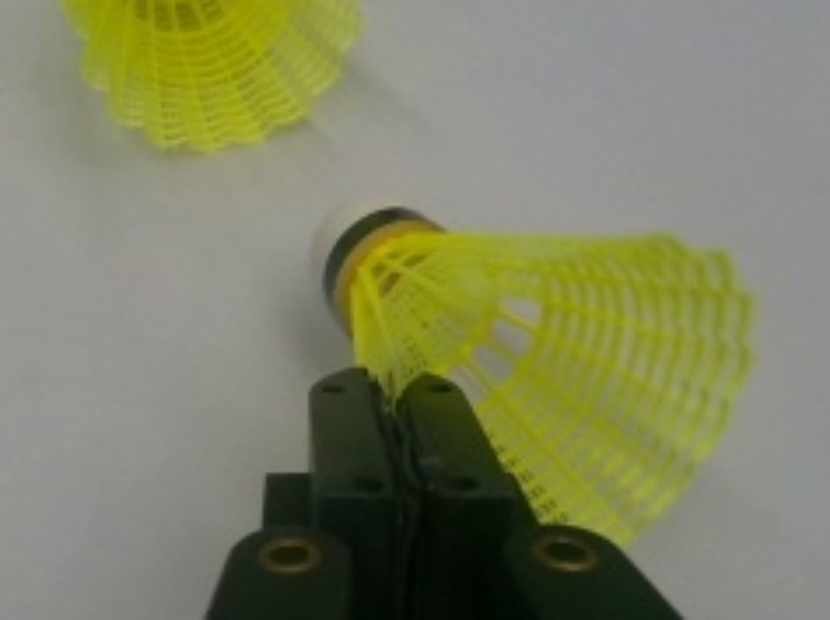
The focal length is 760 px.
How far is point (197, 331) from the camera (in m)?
0.16
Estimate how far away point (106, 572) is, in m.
0.13
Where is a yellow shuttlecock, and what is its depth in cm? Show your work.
Location: (218, 40)
Edges: (85, 56), (341, 56)
Apparent span = 341 - 85 = 256 px
Physical span ~ 6.2 cm
Depth = focal length * physical span / apparent span = 760 * 6.2 / 256 = 18.4 cm
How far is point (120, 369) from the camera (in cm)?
15.4
